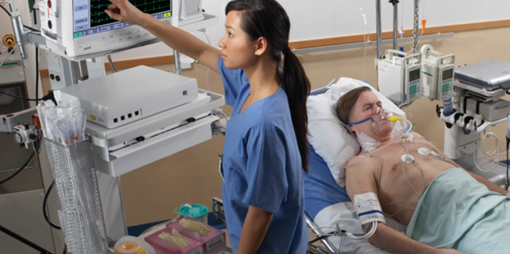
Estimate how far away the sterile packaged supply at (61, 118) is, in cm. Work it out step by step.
Endpoints: (60, 91), (60, 144)
Actual span ≈ 14.5 cm
Span in pixels = 144 - 91 = 53 px
Focal length ≈ 470 px
Distance from the camera = focal length * actual span / span in pixels = 470 * 14.5 / 53 = 128.6 cm
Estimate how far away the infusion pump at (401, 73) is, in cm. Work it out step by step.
Endpoints: (398, 50), (398, 104)
Actual span ≈ 28.0 cm
Span in pixels = 104 - 50 = 54 px
Distance from the camera = focal length * actual span / span in pixels = 470 * 28.0 / 54 = 243.7 cm
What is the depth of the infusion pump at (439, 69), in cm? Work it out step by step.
Endpoints: (430, 44), (431, 100)
Actual span ≈ 28.7 cm
Span in pixels = sqrt((431 - 430)^2 + (100 - 44)^2) = 56 px
Distance from the camera = focal length * actual span / span in pixels = 470 * 28.7 / 56 = 240.9 cm
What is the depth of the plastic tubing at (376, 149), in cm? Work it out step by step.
Endpoints: (345, 168), (413, 135)
Actual span ≈ 37.9 cm
Span in pixels = sqrt((413 - 345)^2 + (168 - 135)^2) = 76 px
Distance from the camera = focal length * actual span / span in pixels = 470 * 37.9 / 76 = 234.4 cm
